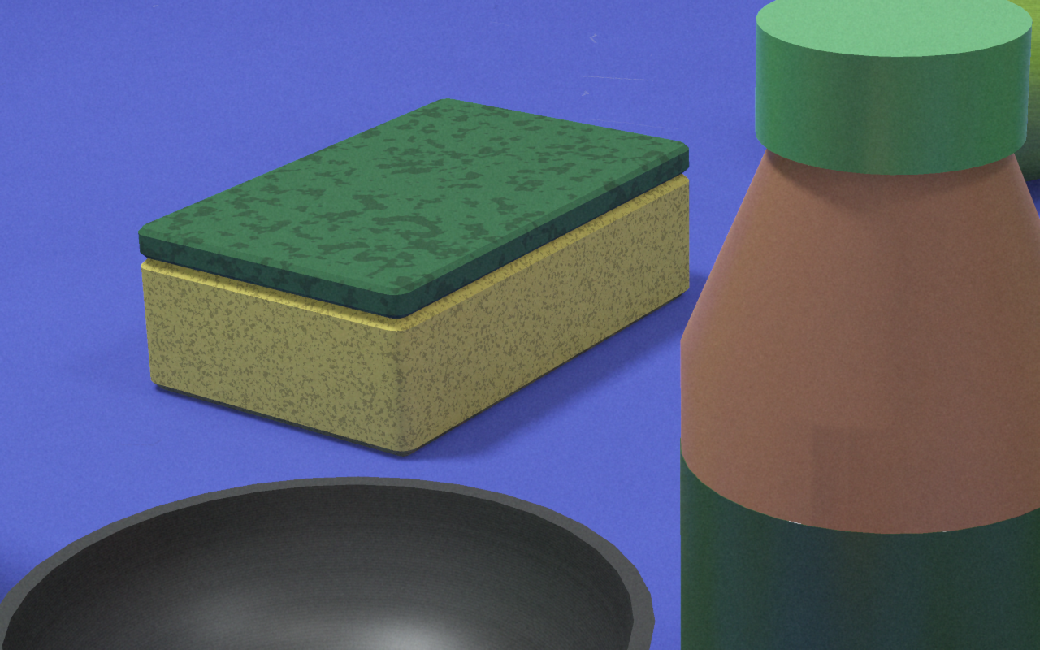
* **pixel <105, 164> depth (from camera):** 65.1 centimeters
* **pixel <312, 19> z-depth:** 77.3 centimeters
* **the sponge at <415, 270> distance from viewpoint:** 47.9 centimeters
* **point-to-point distance the sponge at <415, 270>–pixel <30, 371>:** 9.5 centimeters
* **distance pixel <511, 478> to pixel <842, 616>:** 19.0 centimeters
* **depth at pixel <511, 478>:** 47.5 centimeters
